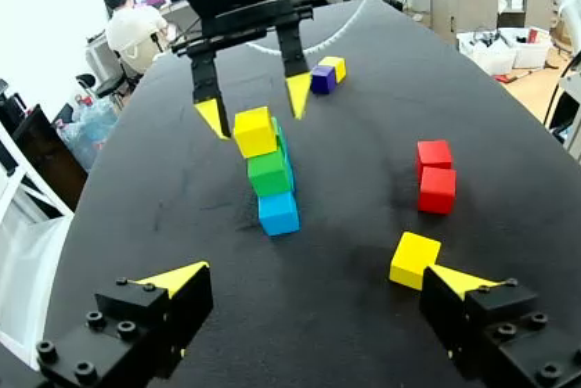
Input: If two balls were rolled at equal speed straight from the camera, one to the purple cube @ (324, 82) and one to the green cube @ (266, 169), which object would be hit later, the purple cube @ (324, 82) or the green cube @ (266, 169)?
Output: the purple cube
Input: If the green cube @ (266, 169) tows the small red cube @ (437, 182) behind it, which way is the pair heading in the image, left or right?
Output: left
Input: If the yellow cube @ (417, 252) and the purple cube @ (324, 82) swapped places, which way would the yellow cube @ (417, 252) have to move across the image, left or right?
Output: left
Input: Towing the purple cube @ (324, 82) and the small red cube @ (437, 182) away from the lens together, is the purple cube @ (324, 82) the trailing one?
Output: no
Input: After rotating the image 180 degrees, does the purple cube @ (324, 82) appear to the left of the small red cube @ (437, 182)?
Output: no
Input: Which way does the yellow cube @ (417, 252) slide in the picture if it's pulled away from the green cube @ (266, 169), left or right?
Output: right
